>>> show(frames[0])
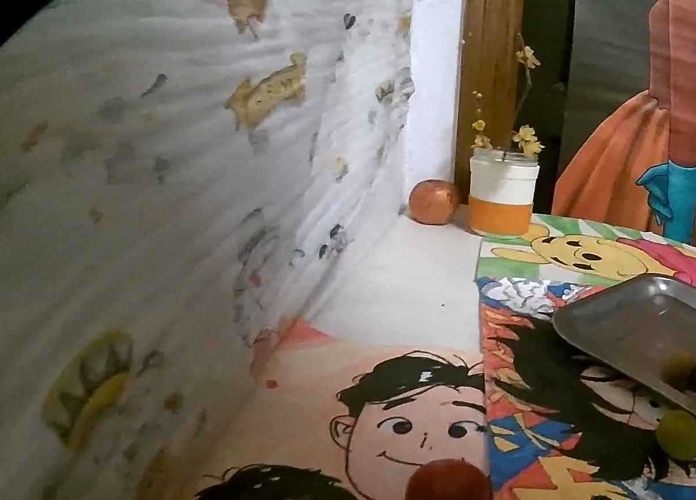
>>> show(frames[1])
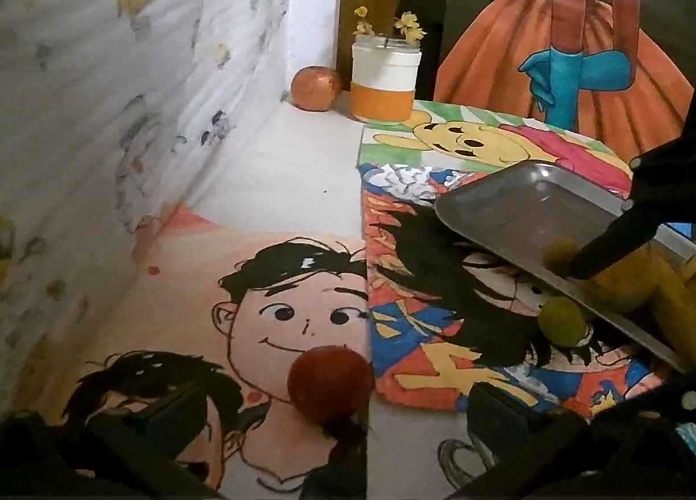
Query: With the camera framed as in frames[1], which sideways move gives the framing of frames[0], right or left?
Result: left
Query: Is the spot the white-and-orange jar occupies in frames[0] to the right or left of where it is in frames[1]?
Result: right
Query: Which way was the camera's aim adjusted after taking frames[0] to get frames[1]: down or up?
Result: down
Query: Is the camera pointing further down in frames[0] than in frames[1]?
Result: no
